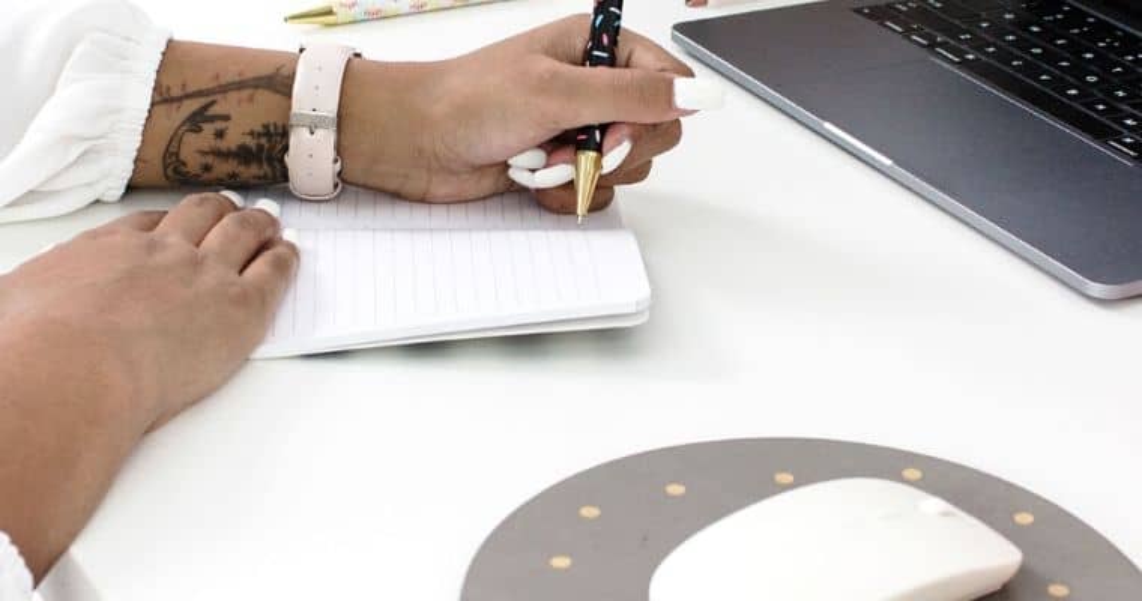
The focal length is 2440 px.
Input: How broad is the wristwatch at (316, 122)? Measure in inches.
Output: 0.7 inches.
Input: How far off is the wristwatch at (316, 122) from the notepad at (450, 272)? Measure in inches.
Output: 4.3 inches.
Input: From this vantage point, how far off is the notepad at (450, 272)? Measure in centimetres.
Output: 83.1 centimetres.
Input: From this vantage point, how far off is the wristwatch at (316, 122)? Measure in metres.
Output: 0.909 metres.
